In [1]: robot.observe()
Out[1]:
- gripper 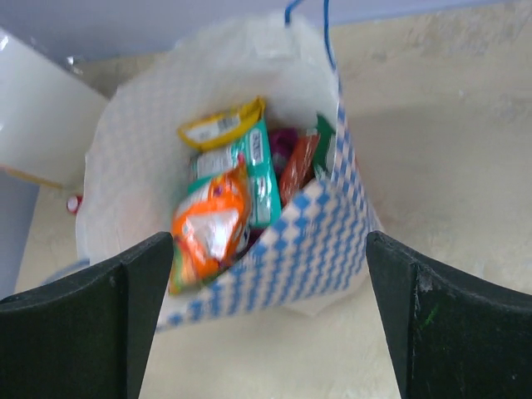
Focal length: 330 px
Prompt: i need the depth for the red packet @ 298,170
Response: Looks like 380 millimeters.

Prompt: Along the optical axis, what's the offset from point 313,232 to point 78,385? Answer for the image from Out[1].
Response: Depth difference is -172 millimeters.

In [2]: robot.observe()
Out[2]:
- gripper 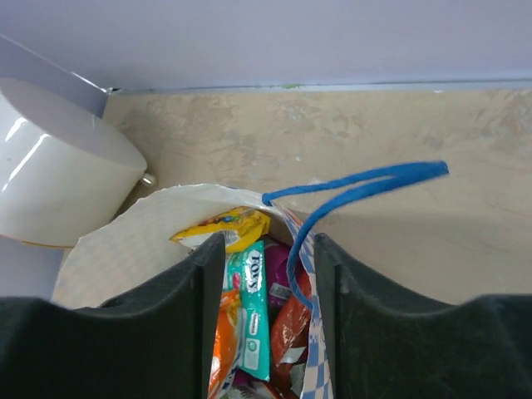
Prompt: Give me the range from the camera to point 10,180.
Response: The camera is 438 millimeters from point 10,180.

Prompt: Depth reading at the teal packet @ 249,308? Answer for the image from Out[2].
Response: Roughly 339 millimeters.

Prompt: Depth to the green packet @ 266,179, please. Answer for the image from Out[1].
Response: Looks like 394 millimeters.

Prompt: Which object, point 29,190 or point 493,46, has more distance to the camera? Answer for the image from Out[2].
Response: The more distant is point 29,190.

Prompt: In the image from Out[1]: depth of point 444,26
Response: 496 millimeters.

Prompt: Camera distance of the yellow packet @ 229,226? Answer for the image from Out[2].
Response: Its depth is about 356 millimeters.

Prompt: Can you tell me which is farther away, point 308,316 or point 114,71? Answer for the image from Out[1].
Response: point 114,71

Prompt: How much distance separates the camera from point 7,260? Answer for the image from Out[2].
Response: 658 millimeters, roughly.

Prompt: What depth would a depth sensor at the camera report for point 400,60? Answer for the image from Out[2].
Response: I'd say 402 millimeters.

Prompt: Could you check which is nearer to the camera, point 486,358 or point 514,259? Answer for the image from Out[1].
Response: Going with point 486,358.

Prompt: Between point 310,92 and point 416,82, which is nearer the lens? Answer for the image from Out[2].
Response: point 416,82

